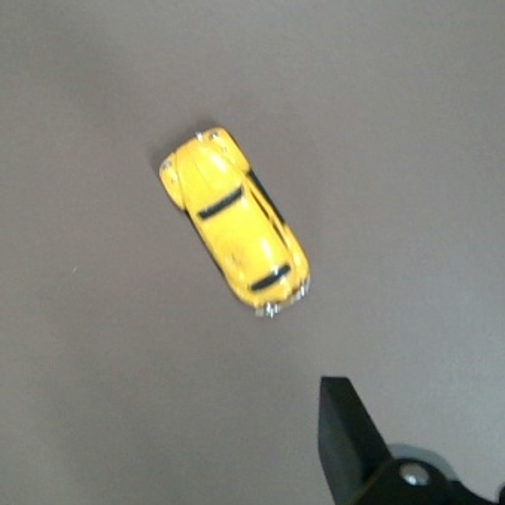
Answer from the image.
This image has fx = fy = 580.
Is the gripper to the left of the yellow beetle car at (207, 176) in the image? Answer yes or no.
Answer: yes
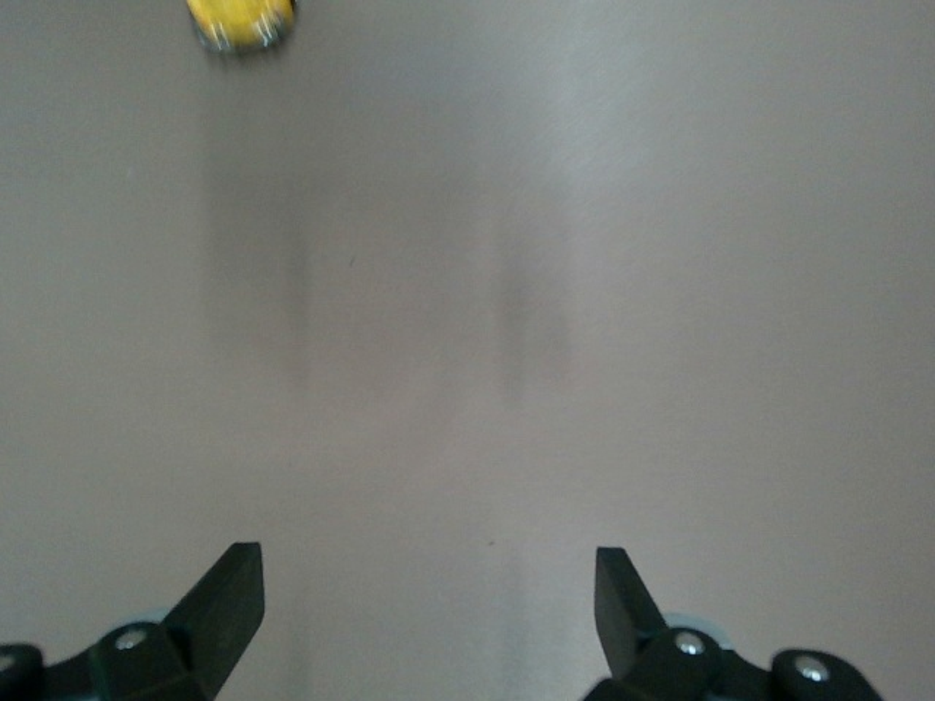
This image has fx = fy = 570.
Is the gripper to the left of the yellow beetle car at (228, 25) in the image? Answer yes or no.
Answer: no
